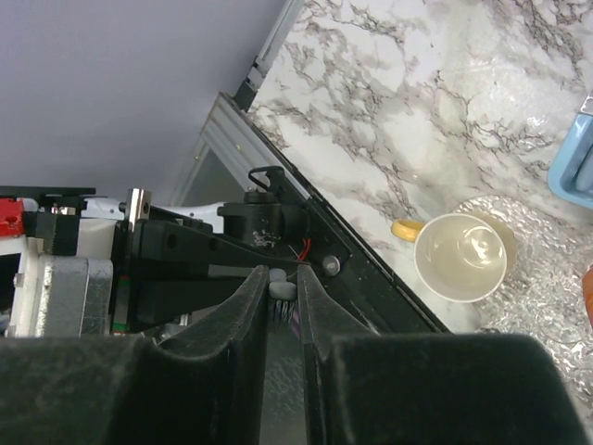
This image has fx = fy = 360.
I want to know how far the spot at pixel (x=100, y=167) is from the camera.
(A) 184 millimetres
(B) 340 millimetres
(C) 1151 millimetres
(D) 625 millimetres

(D) 625 millimetres

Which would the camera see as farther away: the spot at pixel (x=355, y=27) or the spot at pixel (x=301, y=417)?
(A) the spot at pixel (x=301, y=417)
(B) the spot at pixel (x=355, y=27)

(A) the spot at pixel (x=301, y=417)

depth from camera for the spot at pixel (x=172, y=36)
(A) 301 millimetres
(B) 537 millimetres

(B) 537 millimetres

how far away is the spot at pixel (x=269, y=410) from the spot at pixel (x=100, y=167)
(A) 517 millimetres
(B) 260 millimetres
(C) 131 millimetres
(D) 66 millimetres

(A) 517 millimetres

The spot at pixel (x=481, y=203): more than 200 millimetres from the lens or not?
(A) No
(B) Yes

(B) Yes

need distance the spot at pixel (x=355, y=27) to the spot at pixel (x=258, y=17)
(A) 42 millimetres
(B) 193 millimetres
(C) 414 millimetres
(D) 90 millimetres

(B) 193 millimetres

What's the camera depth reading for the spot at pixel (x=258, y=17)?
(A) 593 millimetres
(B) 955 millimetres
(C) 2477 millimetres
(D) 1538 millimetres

(A) 593 millimetres

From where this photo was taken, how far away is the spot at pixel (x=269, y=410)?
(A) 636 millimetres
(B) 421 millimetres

(A) 636 millimetres

